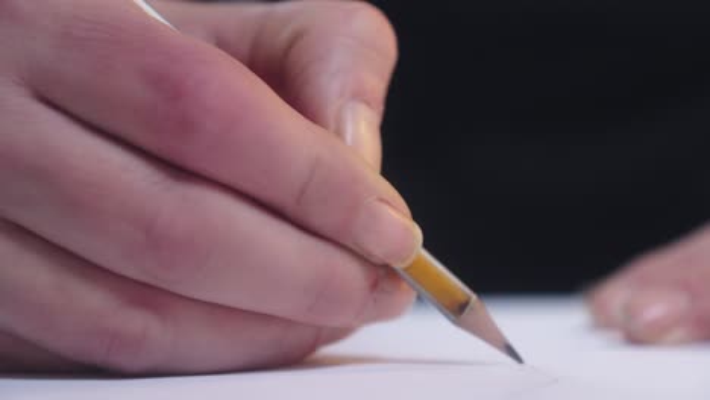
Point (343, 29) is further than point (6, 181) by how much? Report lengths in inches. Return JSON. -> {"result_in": 1.9}
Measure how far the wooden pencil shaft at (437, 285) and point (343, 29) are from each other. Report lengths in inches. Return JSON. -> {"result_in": 2.7}
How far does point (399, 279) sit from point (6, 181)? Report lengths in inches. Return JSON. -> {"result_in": 3.5}
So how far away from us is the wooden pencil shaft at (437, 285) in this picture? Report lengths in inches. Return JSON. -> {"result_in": 11.9}
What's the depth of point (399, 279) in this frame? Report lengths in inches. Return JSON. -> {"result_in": 12.0}
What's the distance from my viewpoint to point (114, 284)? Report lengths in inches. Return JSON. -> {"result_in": 11.4}
